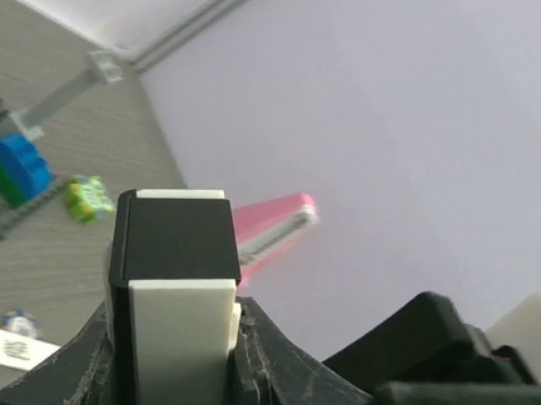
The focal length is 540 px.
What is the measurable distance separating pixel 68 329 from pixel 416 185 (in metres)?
0.56

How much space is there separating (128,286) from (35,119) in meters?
0.48

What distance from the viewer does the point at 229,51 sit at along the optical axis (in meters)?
0.97

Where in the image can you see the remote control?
(175, 365)

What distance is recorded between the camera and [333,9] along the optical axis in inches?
36.35

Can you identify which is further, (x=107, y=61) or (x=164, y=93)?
(x=164, y=93)

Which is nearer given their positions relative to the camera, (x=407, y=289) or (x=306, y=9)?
(x=407, y=289)

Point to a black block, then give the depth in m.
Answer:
(173,239), 0.099 m

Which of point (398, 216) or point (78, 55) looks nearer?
point (78, 55)

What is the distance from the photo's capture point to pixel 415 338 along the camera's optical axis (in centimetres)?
18.2

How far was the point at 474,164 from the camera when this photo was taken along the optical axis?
83.2cm

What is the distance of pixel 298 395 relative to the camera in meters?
0.08

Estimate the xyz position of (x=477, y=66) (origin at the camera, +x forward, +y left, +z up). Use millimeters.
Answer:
(849, -297, 196)

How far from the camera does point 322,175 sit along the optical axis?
893mm

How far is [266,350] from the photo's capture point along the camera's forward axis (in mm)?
101

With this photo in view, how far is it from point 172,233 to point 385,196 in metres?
0.78

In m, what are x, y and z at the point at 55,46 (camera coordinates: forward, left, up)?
(0.738, 0.301, 0.219)

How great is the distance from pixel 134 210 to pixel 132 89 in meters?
0.86

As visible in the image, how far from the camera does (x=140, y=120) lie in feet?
2.91
